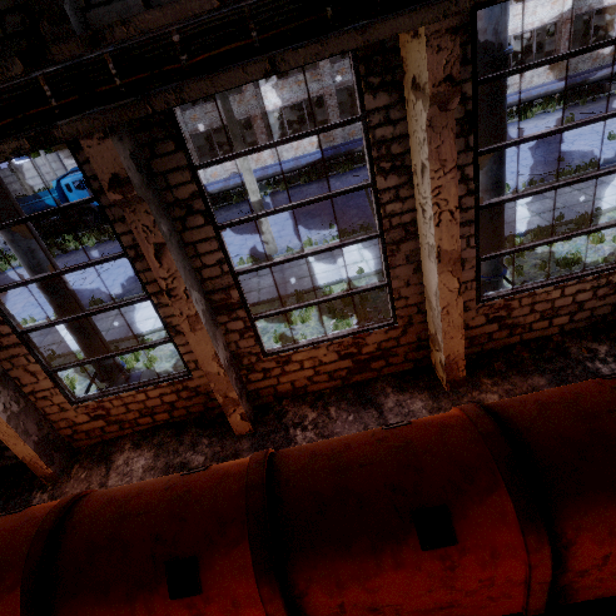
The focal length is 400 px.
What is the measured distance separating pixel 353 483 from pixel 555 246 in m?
11.0

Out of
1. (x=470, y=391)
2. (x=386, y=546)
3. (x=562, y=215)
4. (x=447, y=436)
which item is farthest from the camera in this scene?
(x=562, y=215)

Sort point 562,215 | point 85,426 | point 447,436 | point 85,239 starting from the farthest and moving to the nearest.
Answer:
point 85,239, point 562,215, point 85,426, point 447,436

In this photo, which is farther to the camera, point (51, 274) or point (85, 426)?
point (85, 426)

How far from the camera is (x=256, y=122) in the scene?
23449 mm

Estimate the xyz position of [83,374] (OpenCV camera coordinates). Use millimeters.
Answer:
(-7437, 2185, 12768)

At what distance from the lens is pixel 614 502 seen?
463cm

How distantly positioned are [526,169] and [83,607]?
1987 centimetres

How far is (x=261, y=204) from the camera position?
50.9ft

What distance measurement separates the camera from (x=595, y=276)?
8348 millimetres

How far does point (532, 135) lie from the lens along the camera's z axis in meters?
6.68

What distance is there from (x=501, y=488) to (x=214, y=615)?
3.66m

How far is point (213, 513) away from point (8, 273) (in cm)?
2591

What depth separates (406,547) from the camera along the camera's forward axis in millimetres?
4700

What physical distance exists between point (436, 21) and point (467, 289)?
4.84 meters

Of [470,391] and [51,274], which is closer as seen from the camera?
[51,274]

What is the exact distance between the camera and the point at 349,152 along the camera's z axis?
23.2 metres

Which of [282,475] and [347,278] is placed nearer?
[282,475]

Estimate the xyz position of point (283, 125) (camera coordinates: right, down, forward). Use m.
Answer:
(-2.17, -15.53, 33.39)

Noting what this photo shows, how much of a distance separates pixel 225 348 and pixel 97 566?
404 centimetres

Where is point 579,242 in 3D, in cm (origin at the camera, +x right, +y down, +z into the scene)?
(798, -199, 1246)

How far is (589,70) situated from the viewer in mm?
23402

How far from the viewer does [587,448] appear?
483cm
